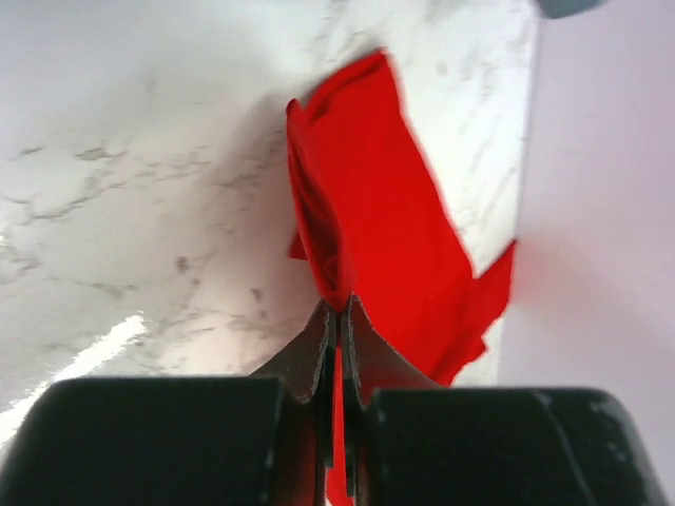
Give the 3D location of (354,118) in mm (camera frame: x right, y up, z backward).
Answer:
(7, 91, -275)

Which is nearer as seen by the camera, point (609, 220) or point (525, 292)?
point (609, 220)

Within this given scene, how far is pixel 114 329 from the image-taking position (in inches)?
8.27

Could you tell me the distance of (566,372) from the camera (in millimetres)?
755

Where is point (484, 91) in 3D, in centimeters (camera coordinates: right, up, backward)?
(13.5, 15.7, -39.4)

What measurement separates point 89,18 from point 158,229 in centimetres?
9.3

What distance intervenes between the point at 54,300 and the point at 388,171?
0.768ft

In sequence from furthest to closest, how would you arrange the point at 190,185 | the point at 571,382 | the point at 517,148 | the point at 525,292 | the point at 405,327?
1. the point at 571,382
2. the point at 525,292
3. the point at 517,148
4. the point at 405,327
5. the point at 190,185

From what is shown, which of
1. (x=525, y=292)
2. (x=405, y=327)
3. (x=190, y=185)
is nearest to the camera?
(x=190, y=185)

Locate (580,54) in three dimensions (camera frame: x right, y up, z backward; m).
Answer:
(0.240, 0.204, -0.415)

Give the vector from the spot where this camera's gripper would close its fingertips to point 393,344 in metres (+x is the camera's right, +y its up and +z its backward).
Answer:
(0.056, -0.078, -0.298)

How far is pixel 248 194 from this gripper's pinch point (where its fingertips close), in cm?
11.8

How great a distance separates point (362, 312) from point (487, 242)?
1.548 feet

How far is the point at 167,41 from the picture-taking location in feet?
0.581

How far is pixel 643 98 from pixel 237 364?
0.449 m

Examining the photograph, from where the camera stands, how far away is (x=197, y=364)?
0.260 metres

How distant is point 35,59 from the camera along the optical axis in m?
0.148

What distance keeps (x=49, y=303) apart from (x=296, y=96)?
0.536 feet

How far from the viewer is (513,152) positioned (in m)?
0.501

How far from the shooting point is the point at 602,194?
0.491 meters

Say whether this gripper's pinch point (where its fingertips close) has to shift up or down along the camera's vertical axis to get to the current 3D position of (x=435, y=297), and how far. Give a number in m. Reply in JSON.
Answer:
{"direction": "down", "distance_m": 0.031}

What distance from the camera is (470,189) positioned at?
45.3 centimetres

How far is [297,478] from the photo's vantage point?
5.2cm

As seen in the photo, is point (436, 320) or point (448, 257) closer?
point (448, 257)

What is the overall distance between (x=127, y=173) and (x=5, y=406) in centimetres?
11.9

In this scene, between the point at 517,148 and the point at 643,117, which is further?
the point at 517,148

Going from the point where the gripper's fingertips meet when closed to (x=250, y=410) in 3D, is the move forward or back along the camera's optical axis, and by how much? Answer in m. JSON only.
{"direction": "back", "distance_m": 0.117}
